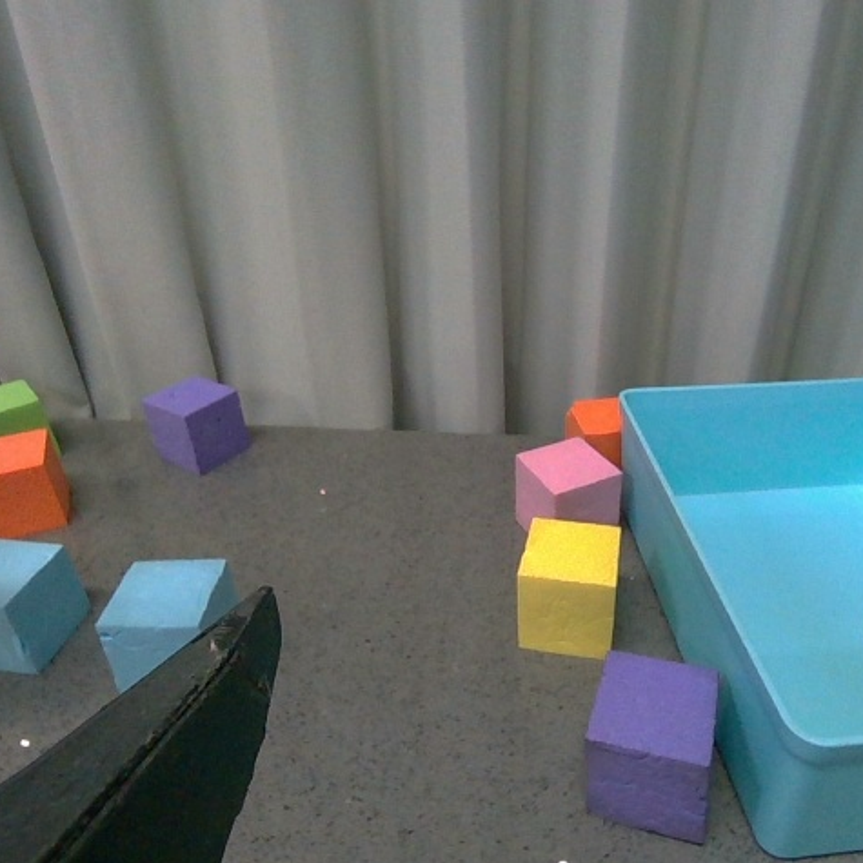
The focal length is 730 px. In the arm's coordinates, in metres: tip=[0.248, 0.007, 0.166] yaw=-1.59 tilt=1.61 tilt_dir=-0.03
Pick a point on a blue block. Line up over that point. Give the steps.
Blue block: at (6, 604)
Spot straight below the gripper: below the picture
Gap right in the picture ~ -0.303 m
Gap up in the picture ~ 0.249 m
Picture right, in the arm's axes = (cos(yaw), sin(yaw)) = (cos(-1.59), sin(-1.59)) = (-0.019, -1.000)
Picture up, in the arm's axes = (-sin(yaw), cos(yaw)) = (1.000, -0.019)
Move = gap right * picture right + gap up * picture up = -0.303 * (-0.019, -1.000) + 0.249 * (1.000, -0.019) = (0.255, 0.298) m
Target = tip + move = (0.248, 0.007) + (0.255, 0.298) = (0.503, 0.305) m
Distance to move = sqrt(0.255**2 + 0.298**2) = 0.392 m
Lined up before moving (within 0.02 m)? 0.392 >= 0.02, so no
